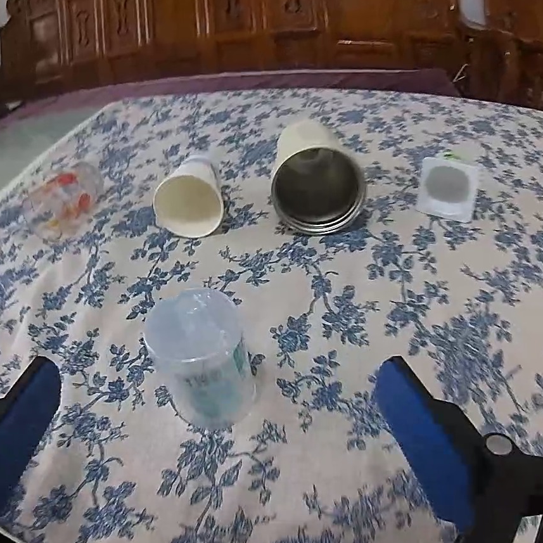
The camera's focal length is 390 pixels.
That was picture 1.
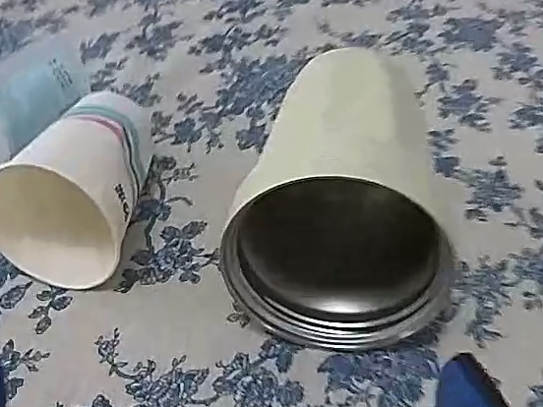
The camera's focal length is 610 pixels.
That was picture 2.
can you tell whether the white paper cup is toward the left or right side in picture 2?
Left.
